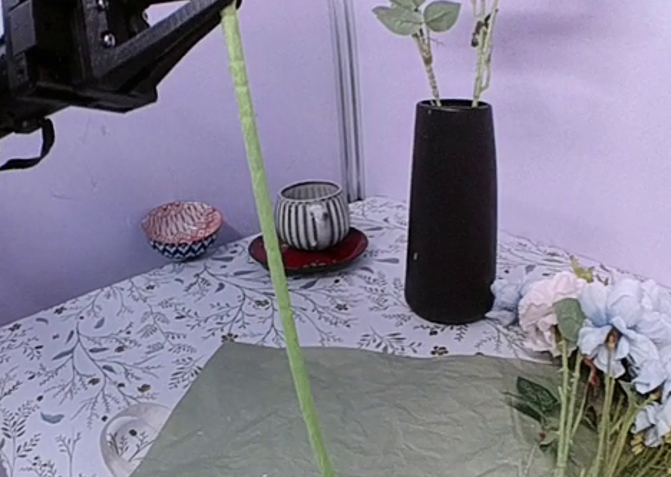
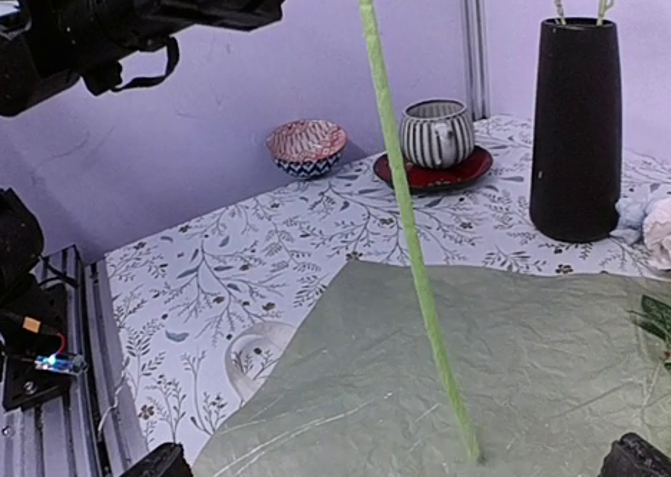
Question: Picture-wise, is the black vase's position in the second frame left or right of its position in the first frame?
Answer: Right.

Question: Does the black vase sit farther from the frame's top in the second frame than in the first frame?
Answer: No.

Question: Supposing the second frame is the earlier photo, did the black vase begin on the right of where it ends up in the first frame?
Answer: Yes.

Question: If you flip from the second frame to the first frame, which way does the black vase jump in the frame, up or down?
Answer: Down.

